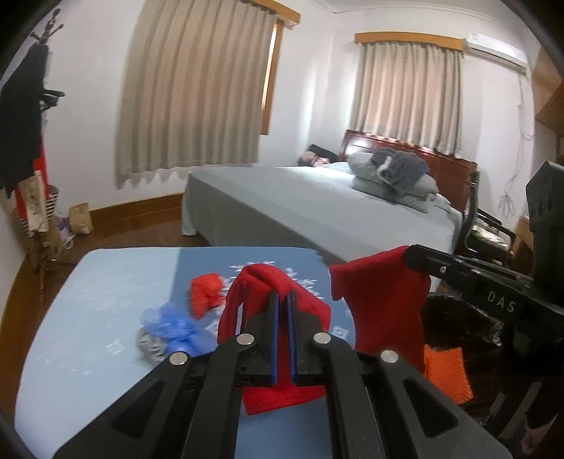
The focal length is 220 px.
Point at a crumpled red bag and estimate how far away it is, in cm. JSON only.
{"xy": [204, 293], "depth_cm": 30.8}
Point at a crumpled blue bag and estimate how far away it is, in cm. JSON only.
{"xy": [173, 323], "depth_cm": 22.0}
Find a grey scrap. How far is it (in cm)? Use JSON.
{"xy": [152, 348], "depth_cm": 19.1}
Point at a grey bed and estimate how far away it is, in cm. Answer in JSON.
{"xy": [317, 208], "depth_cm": 99.4}
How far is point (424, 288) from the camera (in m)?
0.148
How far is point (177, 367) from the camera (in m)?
0.060
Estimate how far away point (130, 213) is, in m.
1.676
